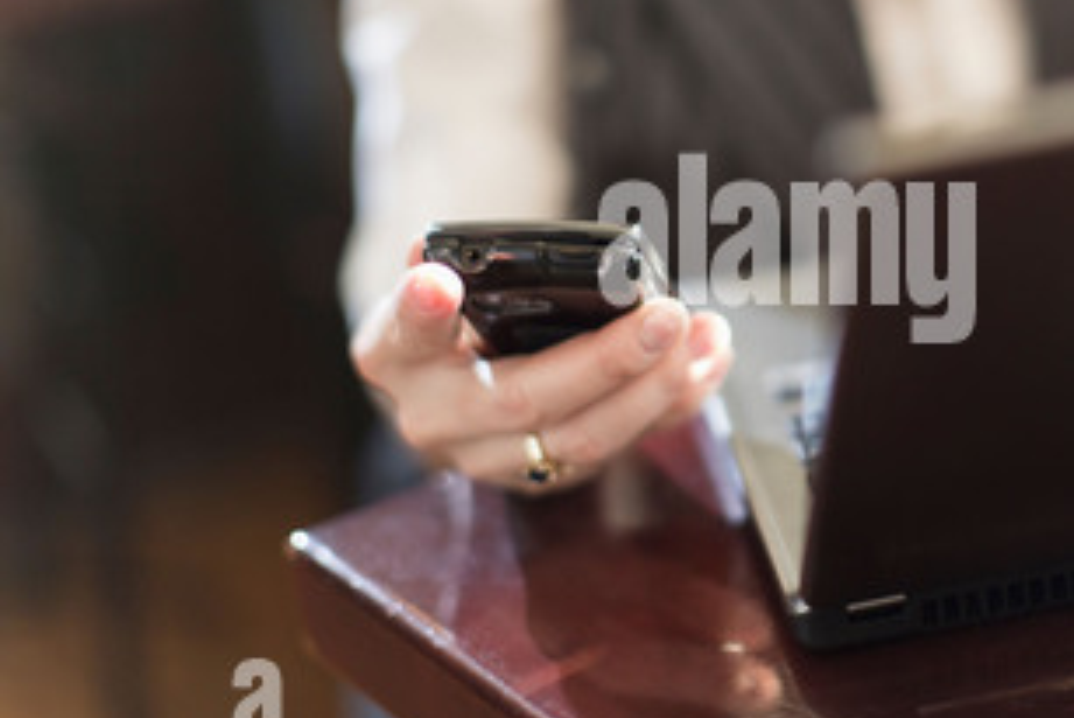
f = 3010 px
**Question:** the depth at the black smartphone? Answer in mm.
**Answer:** 780 millimetres

